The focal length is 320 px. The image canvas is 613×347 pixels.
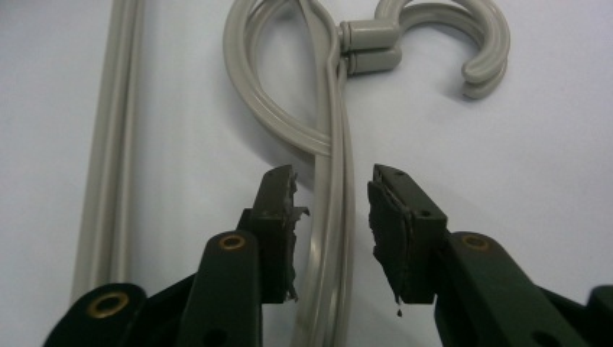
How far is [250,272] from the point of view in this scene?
0.06 m

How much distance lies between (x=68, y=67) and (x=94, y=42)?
2.1cm

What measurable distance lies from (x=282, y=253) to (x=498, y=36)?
0.486 ft

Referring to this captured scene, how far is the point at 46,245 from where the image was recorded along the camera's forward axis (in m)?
0.13

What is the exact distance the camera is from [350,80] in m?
0.16

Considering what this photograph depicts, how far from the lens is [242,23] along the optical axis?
0.15 metres

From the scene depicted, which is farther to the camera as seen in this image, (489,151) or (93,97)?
(93,97)

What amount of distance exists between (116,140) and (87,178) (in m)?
0.02

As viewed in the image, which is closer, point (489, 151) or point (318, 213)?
point (318, 213)

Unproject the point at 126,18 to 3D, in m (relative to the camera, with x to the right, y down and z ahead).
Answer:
(-0.107, -0.092, 0.185)

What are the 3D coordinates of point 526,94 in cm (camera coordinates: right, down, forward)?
(10.8, -3.8, 15.3)

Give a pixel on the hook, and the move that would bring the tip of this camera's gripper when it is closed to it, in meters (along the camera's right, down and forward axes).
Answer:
(498, 46), offset (0.082, -0.066, 0.035)

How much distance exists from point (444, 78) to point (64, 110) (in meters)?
0.20

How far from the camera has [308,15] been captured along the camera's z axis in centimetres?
15.1

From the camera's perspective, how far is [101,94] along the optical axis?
0.16 meters

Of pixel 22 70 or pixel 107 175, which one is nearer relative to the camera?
pixel 107 175

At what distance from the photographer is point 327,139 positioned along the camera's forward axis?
0.403 feet

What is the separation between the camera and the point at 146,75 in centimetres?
16.8
